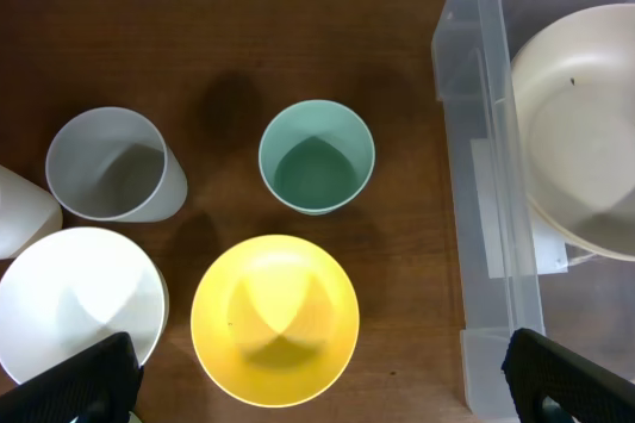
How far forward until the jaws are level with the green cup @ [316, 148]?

0.252 meters

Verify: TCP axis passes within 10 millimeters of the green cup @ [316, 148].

no

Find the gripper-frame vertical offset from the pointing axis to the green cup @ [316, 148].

down 0.022 meters

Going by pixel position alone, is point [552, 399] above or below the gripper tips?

below

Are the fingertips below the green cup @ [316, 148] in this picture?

yes

